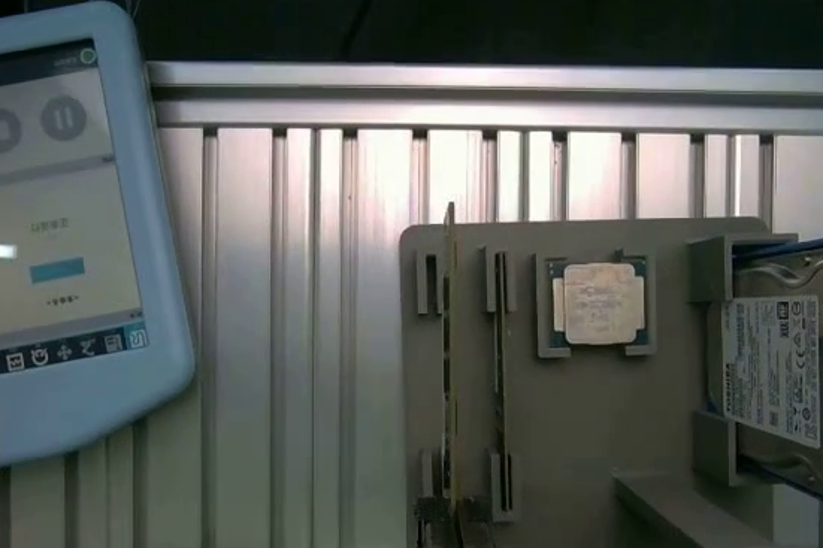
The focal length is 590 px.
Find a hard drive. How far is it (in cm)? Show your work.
Position in the image: (805, 372)
Edges: (802, 245), (802, 489)
Span in the image = 489 - 245 = 244 px
True span ≈ 10.4 cm
Depth = focal length × true span / span in the image = 590 × 10.4 / 244 = 25.1 cm
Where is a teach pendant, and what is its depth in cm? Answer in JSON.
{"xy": [30, 238], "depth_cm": 30.4}
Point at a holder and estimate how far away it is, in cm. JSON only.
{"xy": [581, 450], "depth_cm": 32.7}
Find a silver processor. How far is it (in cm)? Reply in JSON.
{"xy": [604, 302], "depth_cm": 31.3}
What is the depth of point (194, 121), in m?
0.335
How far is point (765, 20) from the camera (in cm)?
117.3
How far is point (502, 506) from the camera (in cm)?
30.8
